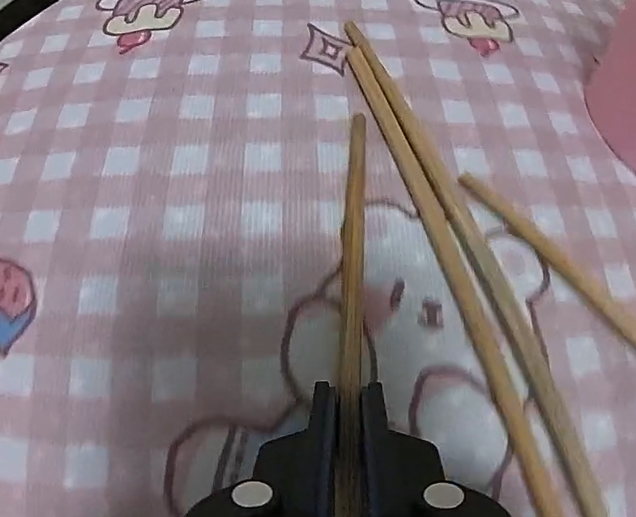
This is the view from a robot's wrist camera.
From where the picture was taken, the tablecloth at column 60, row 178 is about fifteen centimetres away.
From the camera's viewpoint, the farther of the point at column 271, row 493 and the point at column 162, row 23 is the point at column 162, row 23.
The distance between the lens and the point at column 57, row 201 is fifteen centimetres.
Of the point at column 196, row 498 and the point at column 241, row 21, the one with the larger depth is the point at column 241, row 21.
